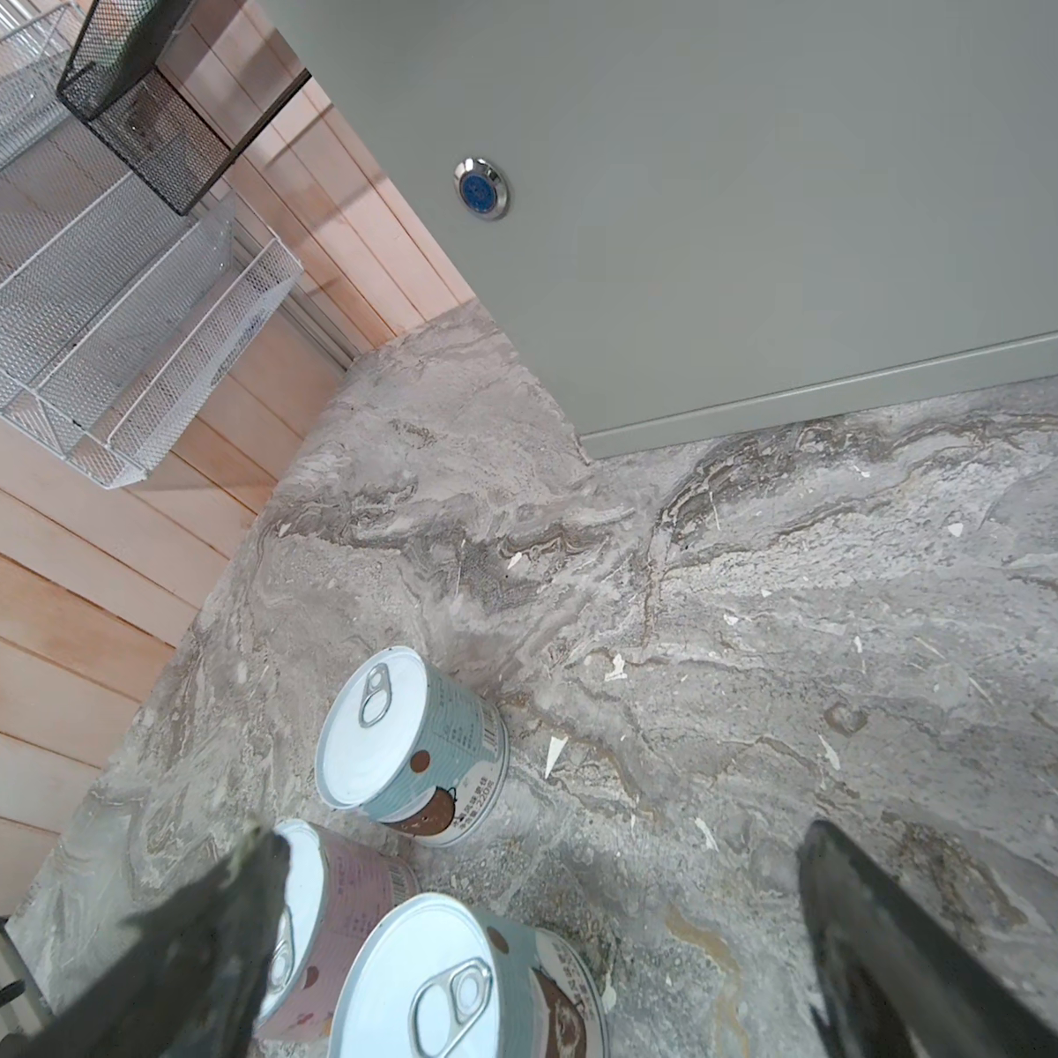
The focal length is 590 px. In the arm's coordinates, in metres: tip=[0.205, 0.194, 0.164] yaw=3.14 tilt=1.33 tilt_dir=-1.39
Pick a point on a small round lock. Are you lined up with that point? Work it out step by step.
Small round lock: at (480, 185)
Going straight down, the gripper lands at: (824, 1000)
Error right in the picture ≈ -0.006 m
Error up in the picture ≈ 0.254 m
Picture right, in the arm's axes = (cos(yaw), sin(yaw)) = (cos(3.14), sin(3.14)) = (-1.000, 0.002)
Picture up, in the arm's axes = (-sin(yaw), cos(yaw)) = (-0.002, -1.000)
Move = error right × picture right + error up × picture up = -0.006 × (-1.000, 0.002) + 0.254 × (-0.002, -1.000) = (0.005, -0.254) m
Target = tip + move = (0.205, 0.194) + (0.005, -0.254) = (0.210, -0.060) m
Length of the move = √(0.005² + (-0.254)²) = 0.254 m
Lined up (within 0.02 m)? 0.254 ≥ 0.02, so no
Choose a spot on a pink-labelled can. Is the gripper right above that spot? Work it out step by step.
Pink-labelled can: at (345, 887)
Going straight down, the gripper lands at: (824, 1000)
Error right in the picture ≈ -0.172 m
Error up in the picture ≈ 0.047 m
Picture right, in the arm's axes = (cos(yaw), sin(yaw)) = (cos(3.14), sin(3.14)) = (-1.000, 0.002)
Picture up, in the arm's axes = (-sin(yaw), cos(yaw)) = (-0.002, -1.000)
Move = error right × picture right + error up × picture up = -0.172 × (-1.000, 0.002) + 0.047 × (-0.002, -1.000) = (0.172, -0.047) m
Target = tip + move = (0.205, 0.194) + (0.172, -0.047) = (0.377, 0.147) m
Length of the move = √(0.172² + (-0.047)²) = 0.178 m
Lined up (within 0.02 m)? 0.178 ≥ 0.02, so no
